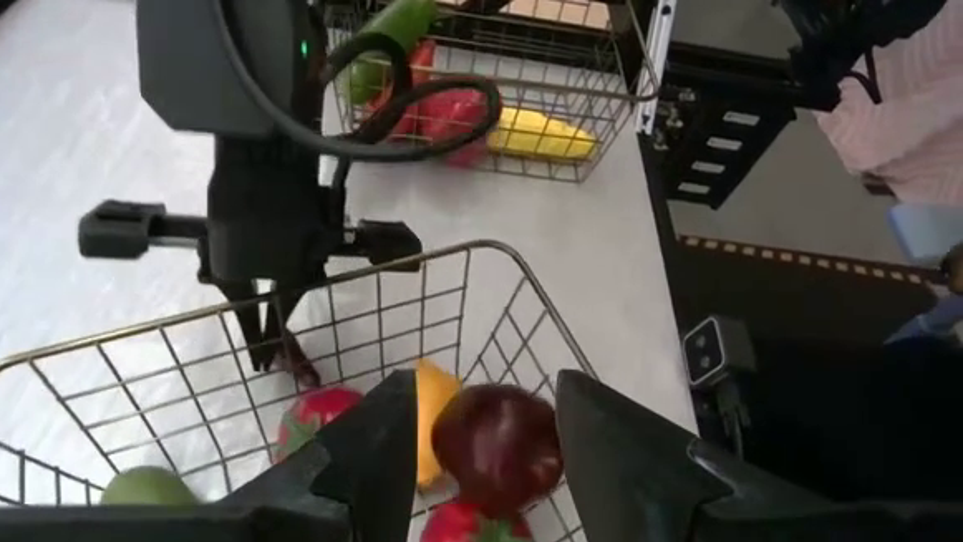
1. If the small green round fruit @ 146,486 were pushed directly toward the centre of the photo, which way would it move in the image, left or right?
Right.
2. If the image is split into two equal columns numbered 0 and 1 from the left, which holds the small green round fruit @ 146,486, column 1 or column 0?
Column 0.
